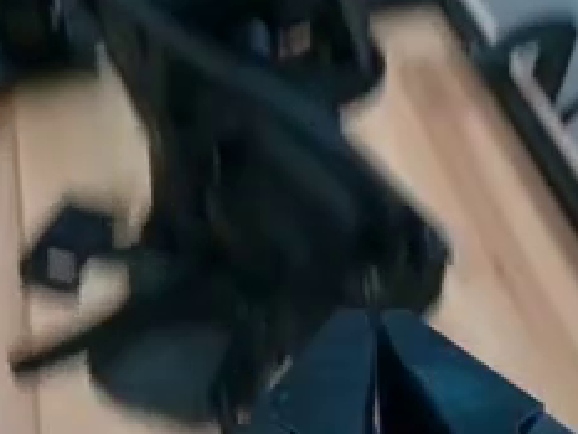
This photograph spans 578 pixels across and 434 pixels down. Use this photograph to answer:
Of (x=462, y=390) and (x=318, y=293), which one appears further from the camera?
(x=318, y=293)

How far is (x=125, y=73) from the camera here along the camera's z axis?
0.258 metres

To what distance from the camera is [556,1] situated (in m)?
2.091

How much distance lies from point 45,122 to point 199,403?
1.351ft

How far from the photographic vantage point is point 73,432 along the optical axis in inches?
19.54

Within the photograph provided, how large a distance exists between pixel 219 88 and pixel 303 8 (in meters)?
0.045

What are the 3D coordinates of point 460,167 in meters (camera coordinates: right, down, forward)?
(0.134, -0.039, 0.627)

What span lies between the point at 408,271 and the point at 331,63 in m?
0.074

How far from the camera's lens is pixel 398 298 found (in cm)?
25.9

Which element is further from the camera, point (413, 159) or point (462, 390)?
point (413, 159)

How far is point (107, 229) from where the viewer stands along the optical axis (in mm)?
378

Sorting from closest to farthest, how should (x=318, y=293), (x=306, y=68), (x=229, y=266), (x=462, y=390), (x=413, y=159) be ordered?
1. (x=462, y=390)
2. (x=318, y=293)
3. (x=306, y=68)
4. (x=229, y=266)
5. (x=413, y=159)

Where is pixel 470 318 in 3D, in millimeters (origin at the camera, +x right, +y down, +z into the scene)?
(122, 69, 545)

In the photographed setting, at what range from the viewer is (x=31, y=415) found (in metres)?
0.503

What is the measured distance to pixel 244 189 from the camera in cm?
26.0

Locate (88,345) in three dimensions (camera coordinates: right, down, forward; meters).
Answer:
(-0.077, 0.050, 0.314)

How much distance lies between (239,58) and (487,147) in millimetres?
425

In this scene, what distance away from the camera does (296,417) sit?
7.3 centimetres

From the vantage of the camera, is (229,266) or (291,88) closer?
(291,88)

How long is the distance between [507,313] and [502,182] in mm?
118

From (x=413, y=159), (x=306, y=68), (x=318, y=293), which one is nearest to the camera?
(x=318, y=293)

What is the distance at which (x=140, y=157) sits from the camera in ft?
2.069

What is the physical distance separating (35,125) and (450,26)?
1.222 feet
